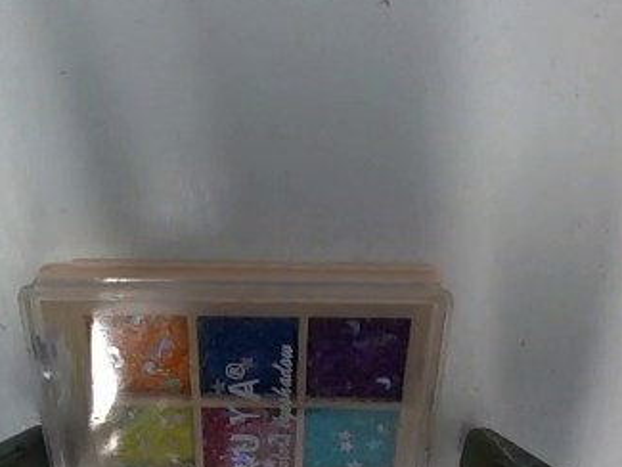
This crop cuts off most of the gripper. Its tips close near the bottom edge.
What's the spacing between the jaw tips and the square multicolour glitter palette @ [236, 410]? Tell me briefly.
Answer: 1.3 centimeters, roughly.
